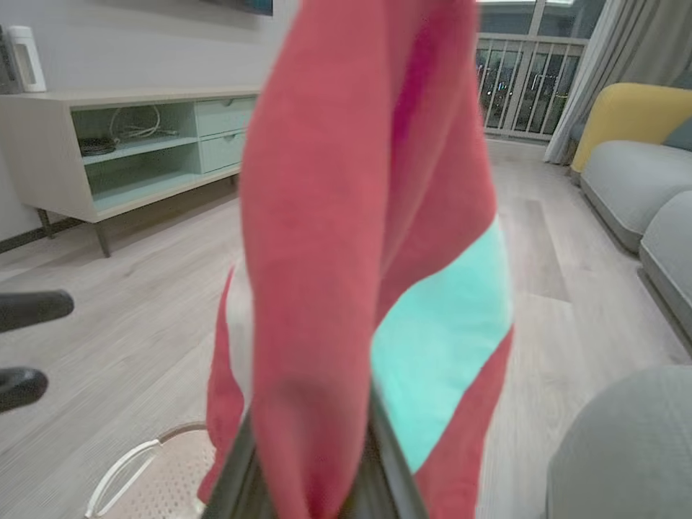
Operator: In three-dimensional space, how far apart are the point at (83,75) and the point at (577,344)?
a. 1.96 metres b. 4.30 metres
Robot: a. 1.96 metres
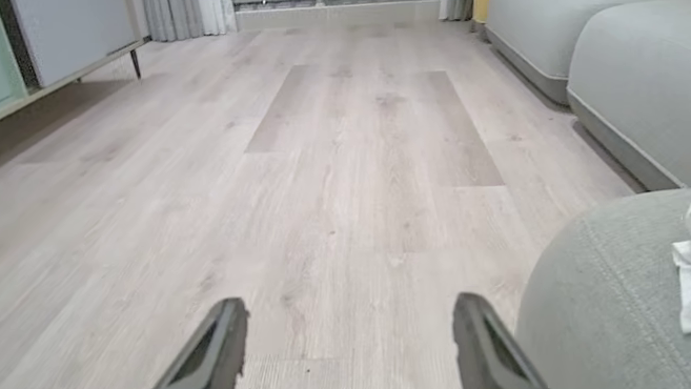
Operator: In three-dimensional space, how far apart are the point at (257,377) and the point at (97,62)?
a. 1.99 metres b. 1.14 metres c. 3.47 metres
Robot: a. 1.99 metres
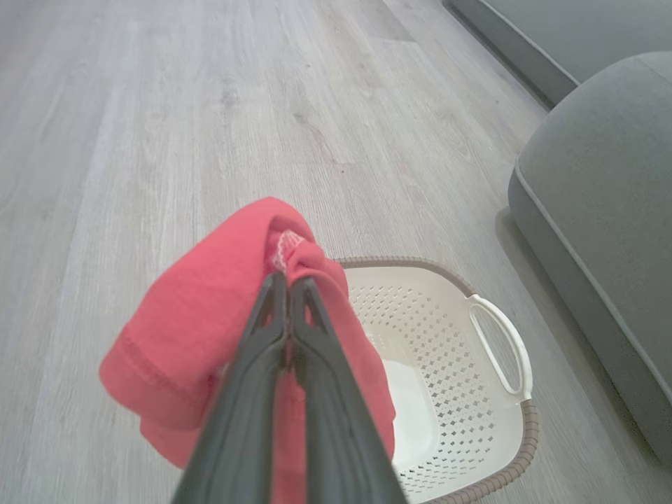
Operator: In three-dimensional space, how far apart are the point at (250,38) and the cream perforated plastic basket at (449,337)?
a. 0.48 metres b. 1.02 metres
Robot: b. 1.02 metres
